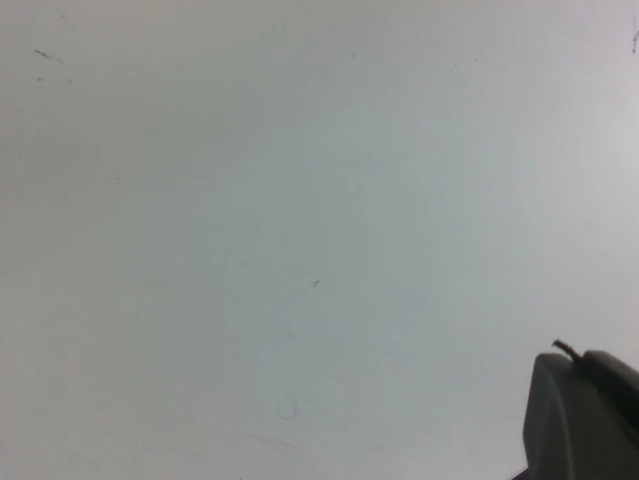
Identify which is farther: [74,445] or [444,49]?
[444,49]

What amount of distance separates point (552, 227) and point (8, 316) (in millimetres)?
292

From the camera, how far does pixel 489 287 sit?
334 millimetres

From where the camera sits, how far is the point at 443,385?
12.70 inches

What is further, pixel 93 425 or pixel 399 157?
pixel 399 157

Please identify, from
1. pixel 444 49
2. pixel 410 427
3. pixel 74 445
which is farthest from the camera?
pixel 444 49

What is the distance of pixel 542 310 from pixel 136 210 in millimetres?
228

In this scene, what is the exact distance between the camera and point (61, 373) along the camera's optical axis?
0.293 m

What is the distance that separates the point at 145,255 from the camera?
0.306 meters

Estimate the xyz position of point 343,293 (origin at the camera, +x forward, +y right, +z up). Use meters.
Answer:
(0.320, 0.013, -0.028)

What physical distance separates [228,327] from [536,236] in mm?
181

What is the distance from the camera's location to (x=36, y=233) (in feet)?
0.983

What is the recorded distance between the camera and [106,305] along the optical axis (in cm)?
30.0

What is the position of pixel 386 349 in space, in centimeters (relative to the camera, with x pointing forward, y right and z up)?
(32.0, 3.6, -5.9)

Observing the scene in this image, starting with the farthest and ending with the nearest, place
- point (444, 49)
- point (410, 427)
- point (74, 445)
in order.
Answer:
point (444, 49), point (410, 427), point (74, 445)

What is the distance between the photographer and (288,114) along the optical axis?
0.328 meters

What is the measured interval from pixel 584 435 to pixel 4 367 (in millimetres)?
280

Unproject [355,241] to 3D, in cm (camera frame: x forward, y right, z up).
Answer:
(32.5, 2.0, -0.1)

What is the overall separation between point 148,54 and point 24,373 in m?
0.171

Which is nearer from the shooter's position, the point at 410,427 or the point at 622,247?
the point at 410,427

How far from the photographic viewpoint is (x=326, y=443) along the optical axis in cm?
30.9

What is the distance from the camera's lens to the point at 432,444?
31.8cm

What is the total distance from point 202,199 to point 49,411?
12.5cm
